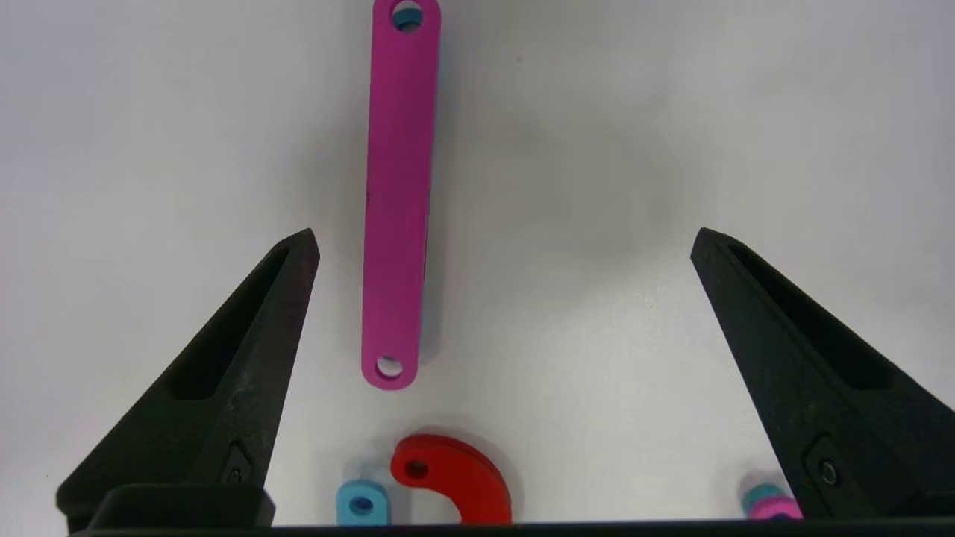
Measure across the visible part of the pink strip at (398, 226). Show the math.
Real size ≈ 11.5 cm
Edge pixels: (392, 389), (406, 32)
Size in pixels = sqrt((406 - 392)^2 + (389 - 32)^2) = 357 px
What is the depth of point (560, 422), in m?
0.184
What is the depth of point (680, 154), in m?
0.157
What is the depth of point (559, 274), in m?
0.169
